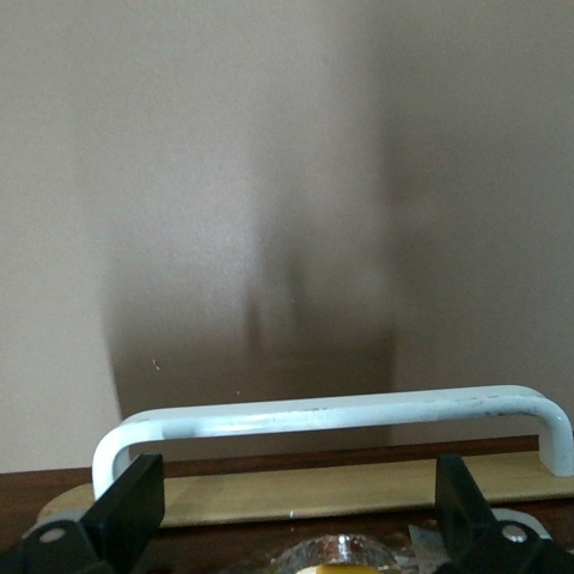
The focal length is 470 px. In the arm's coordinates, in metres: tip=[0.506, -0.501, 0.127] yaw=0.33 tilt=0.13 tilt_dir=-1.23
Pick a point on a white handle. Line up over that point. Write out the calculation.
White handle: at (327, 413)
Where the gripper would land: (312, 342)
Offset right in the picture ≈ 0.010 m
Offset up in the picture ≈ 0.022 m, ignoring height (the point only appears below the landing spot because of the viewpoint)
Picture right, in the arm's axes = (cos(yaw), sin(yaw)) = (cos(0.33), sin(0.33)) = (0.946, 0.324)
Picture up, in the arm's axes = (-sin(yaw), cos(yaw)) = (-0.324, 0.946)
Move = offset right · picture right + offset up · picture up = 0.010 · (0.946, 0.324) + 0.022 · (-0.324, 0.946) = (0.002, 0.024) m
Goal = tip + move = (0.506, -0.501) + (0.002, 0.024) = (0.508, -0.477) m
Distance to move = √(0.002² + 0.024²) = 0.024 m
Lined up to begin with (within 0.02 m)? 0.024 ≥ 0.02, so no
